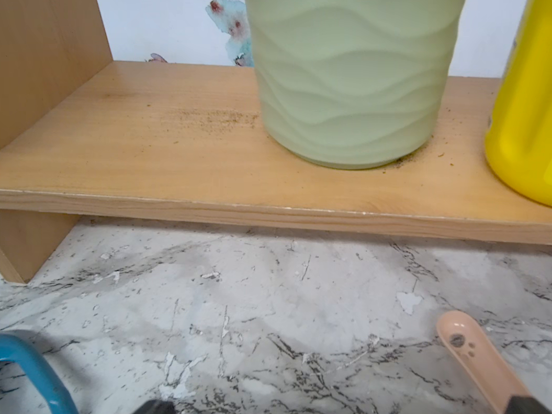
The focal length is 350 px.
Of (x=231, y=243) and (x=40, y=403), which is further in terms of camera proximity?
(x=231, y=243)

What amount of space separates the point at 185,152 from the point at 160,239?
0.08 m

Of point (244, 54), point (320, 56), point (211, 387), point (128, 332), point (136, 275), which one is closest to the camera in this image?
point (320, 56)

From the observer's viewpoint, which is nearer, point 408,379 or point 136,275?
point 408,379

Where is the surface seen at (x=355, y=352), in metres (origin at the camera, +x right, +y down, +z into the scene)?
(0.043, 0.073, 0.181)

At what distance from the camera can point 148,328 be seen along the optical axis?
206mm

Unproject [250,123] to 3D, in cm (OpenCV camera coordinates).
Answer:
(-1.3, -4.7, 22.1)

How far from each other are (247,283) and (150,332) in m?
0.06

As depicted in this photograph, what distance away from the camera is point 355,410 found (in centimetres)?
16.1

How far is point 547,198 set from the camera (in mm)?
145

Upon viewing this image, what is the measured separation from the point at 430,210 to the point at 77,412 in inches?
7.25

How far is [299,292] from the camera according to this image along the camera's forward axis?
212mm

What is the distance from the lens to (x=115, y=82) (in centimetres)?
27.6

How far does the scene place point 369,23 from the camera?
140 millimetres

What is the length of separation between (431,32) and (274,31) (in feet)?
0.22

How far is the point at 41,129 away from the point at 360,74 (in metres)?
0.19

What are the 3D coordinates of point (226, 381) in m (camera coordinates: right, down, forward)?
(-0.023, 0.082, 0.179)

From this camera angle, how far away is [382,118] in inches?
6.37

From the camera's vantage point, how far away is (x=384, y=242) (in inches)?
9.18

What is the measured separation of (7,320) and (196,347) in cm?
11.2

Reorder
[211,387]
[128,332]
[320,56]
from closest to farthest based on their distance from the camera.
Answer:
[320,56]
[211,387]
[128,332]

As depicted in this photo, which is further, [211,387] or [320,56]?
[211,387]

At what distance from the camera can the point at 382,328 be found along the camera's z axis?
0.19 m
